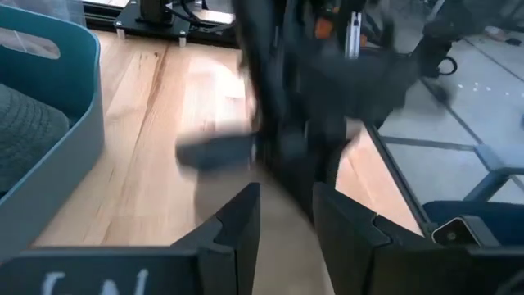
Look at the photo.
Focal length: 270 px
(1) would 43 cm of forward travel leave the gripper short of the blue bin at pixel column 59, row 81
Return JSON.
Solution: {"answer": false}
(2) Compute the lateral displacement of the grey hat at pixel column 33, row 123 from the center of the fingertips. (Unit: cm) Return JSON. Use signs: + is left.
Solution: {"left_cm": 19.3}
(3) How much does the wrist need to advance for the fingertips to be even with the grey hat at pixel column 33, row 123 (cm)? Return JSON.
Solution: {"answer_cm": 10.5}
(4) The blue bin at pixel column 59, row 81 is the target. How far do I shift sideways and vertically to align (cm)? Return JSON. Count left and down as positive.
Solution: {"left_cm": 22.2, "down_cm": -2.9}
